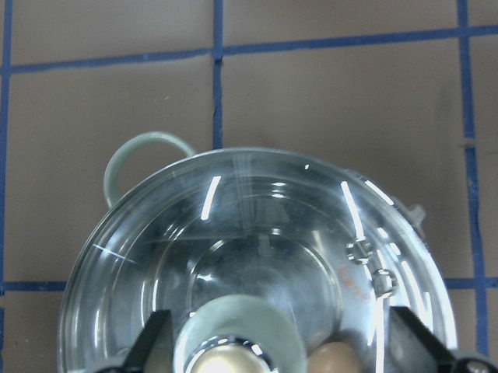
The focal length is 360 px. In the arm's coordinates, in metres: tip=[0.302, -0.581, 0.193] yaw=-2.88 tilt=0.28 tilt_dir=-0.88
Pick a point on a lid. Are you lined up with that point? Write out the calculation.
Lid: pixel (285, 228)
Spot straight below the gripper: (280, 304)
Gap right in the picture: about 0.001 m
Gap up in the picture: about 0.041 m
Picture right, in the arm's axes = (cos(yaw), sin(yaw)) = (cos(-2.88), sin(-2.88)) = (-0.966, -0.259)
Picture up, in the arm's axes = (-sin(yaw), cos(yaw)) = (0.259, -0.966)
Move = gap right * picture right + gap up * picture up = 0.001 * (-0.966, -0.259) + 0.041 * (0.259, -0.966) = (0.010, -0.040) m
Target = tip + move = (0.302, -0.581) + (0.010, -0.040) = (0.312, -0.621) m
Length of the move = sqrt(0.010^2 + (-0.040)^2) = 0.041 m
Lined up (within 0.02 m)? 0.041 >= 0.02, so no
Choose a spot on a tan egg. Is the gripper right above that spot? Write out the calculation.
Tan egg: pixel (332, 357)
Spot straight below the gripper: (280, 304)
Gap right in the picture: about 0.034 m
Gap up in the picture: about -0.063 m
Picture right, in the arm's axes = (cos(yaw), sin(yaw)) = (cos(-2.88), sin(-2.88)) = (-0.966, -0.259)
Picture up, in the arm's axes = (-sin(yaw), cos(yaw)) = (0.259, -0.966)
Move = gap right * picture right + gap up * picture up = 0.034 * (-0.966, -0.259) + (-0.063) * (0.259, -0.966) = (-0.049, 0.052) m
Target = tip + move = (0.302, -0.581) + (-0.049, 0.052) = (0.253, -0.529) m
Length of the move = sqrt((-0.049)^2 + 0.052^2) = 0.071 m
Lined up (within 0.02 m)? 0.071 >= 0.02, so no
